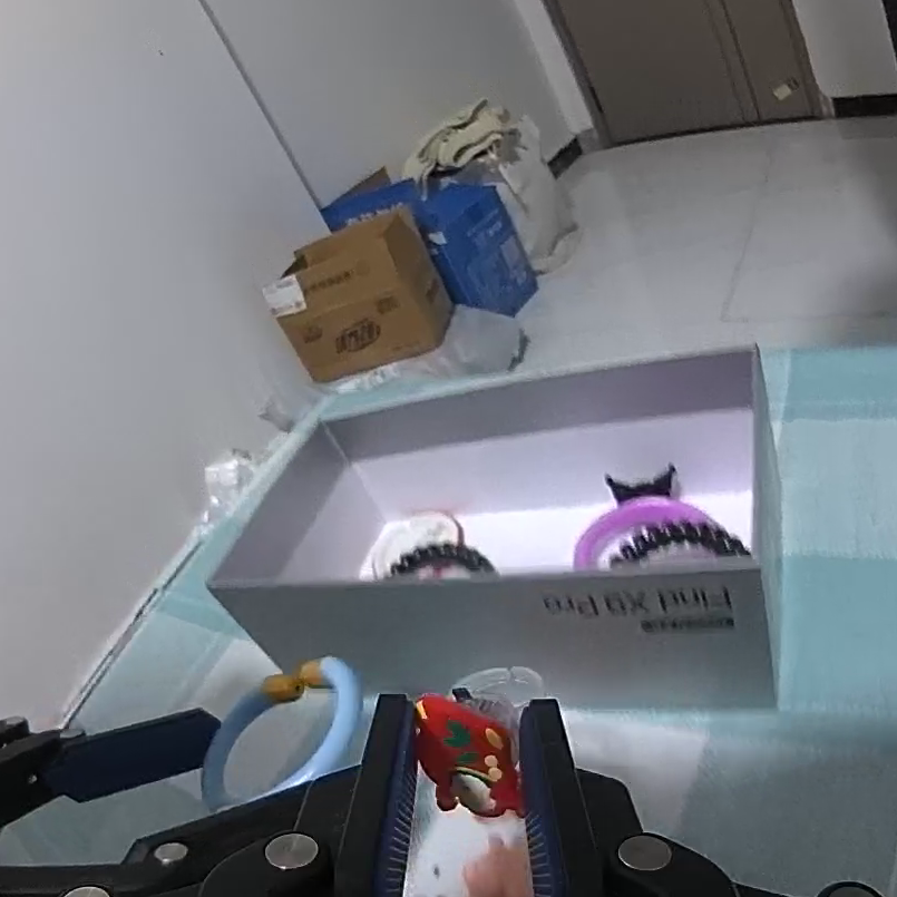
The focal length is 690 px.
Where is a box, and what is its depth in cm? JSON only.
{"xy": [356, 301], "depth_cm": 110.4}
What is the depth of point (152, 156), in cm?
96.2
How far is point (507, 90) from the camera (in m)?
1.846
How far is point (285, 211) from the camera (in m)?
1.224
